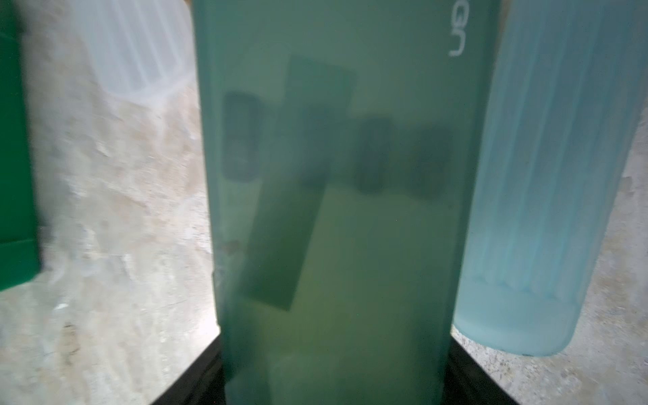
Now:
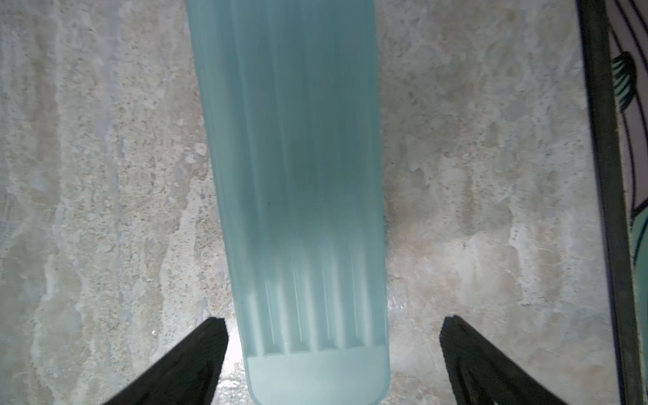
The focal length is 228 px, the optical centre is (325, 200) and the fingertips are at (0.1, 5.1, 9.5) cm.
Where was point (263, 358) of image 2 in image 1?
[472, 281]
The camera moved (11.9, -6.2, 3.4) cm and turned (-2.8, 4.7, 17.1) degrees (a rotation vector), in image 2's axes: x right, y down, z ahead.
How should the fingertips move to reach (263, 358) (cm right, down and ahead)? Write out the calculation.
Same point in image 1: (472, 281)
Lens distortion: small
With the camera's turn undone = (472, 281) rotated by (2.8, -4.7, -17.1) degrees = (460, 224)
Disparity in x = 460 - 263 = 197 px
Pixels from centre = 460 - 325 = 135 px
Depth = (focal length * move right - pixels from centre * move ahead) / disparity = (228 * 11.9 - 135 * 3.4) / 197 = (2713.2 - 459) / 197 = 2254.2 / 197 = 11.4 cm
Right of the camera: about -3.2 cm
Down from the camera: about 7.4 cm
From the fingertips = (right, down, depth) - fingertips = (-3.2, 7.4, 11.4) - (0.1, 5.1, 9.5) = (-3.3, 2.3, 1.9) cm
If I closed now, would that point be between the fingertips? no
